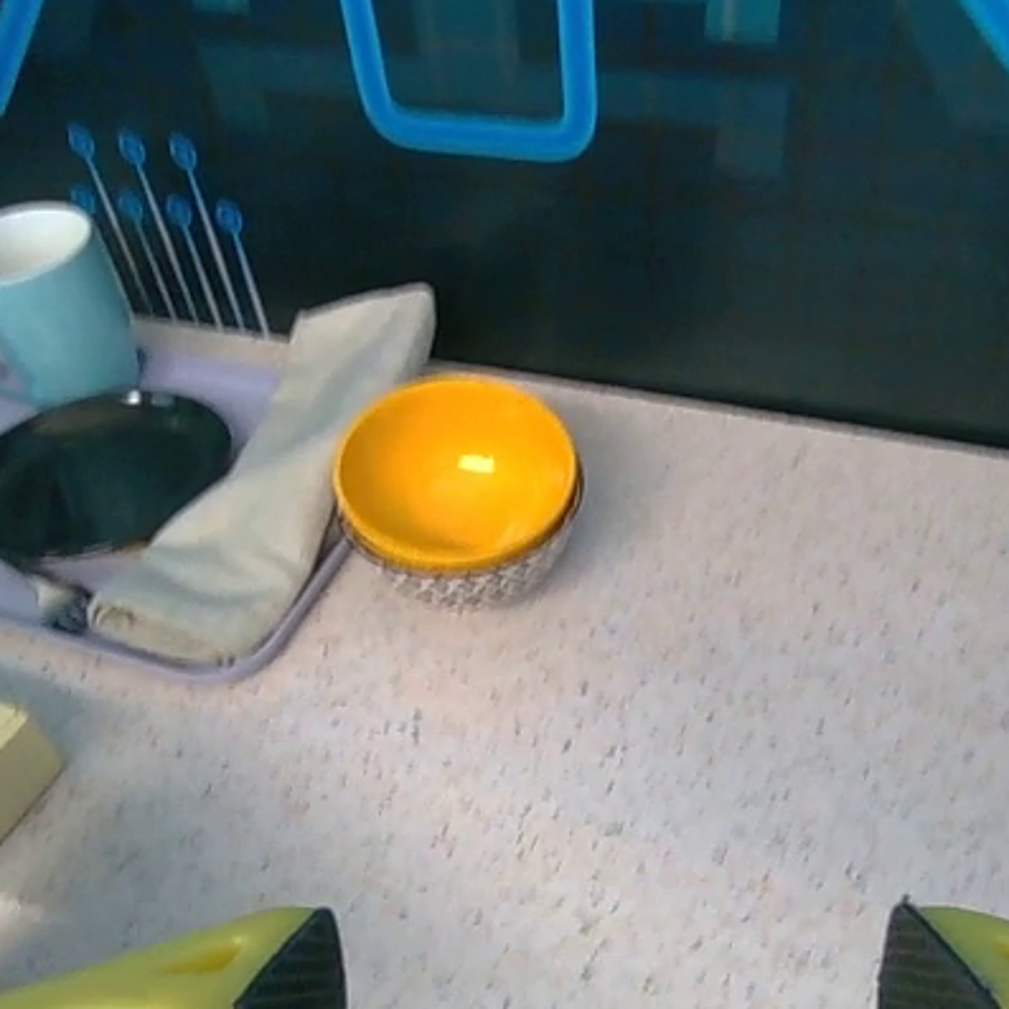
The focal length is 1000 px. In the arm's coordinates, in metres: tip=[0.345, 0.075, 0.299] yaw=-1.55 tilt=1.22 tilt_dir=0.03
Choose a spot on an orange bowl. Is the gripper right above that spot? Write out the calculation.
Orange bowl: at (456, 468)
Where the gripper would land: below the picture
Error right in the picture ≈ -0.082 m
Error up in the picture ≈ 0.341 m
Picture right, in the arm's axes = (cos(yaw), sin(yaw)) = (cos(-1.55), sin(-1.55)) = (0.021, -1.000)
Picture up, in the arm's axes = (-sin(yaw), cos(yaw)) = (1.000, 0.021)
Move = error right × picture right + error up × picture up = -0.082 × (0.021, -1.000) + 0.341 × (1.000, 0.021) = (0.339, 0.089) m
Goal = tip + move = (0.345, 0.075) + (0.339, 0.089) = (0.684, 0.164) m
Length of the move = √(0.339² + 0.089²) = 0.350 m
Lined up (within 0.02 m)? 0.350 ≥ 0.02, so no
